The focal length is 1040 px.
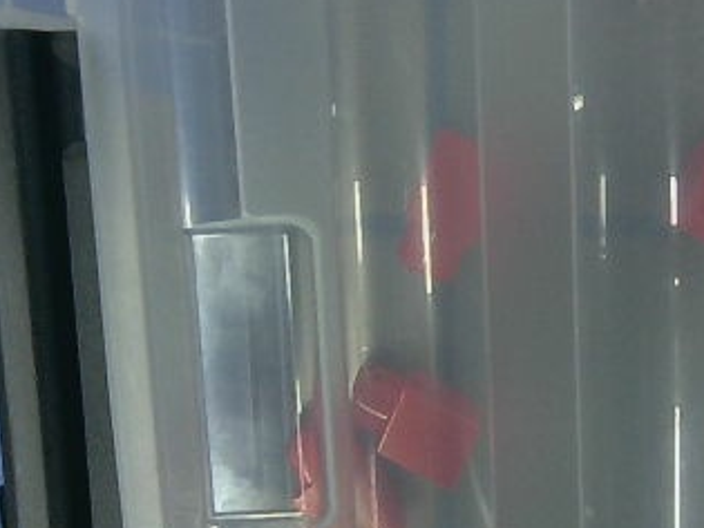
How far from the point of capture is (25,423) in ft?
0.900

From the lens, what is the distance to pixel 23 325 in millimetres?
271

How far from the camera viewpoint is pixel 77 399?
0.278 m

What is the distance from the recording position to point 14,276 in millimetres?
269

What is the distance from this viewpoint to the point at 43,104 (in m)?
0.267

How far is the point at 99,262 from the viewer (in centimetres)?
27.6

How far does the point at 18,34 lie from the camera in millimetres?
262

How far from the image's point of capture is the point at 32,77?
26.5 centimetres
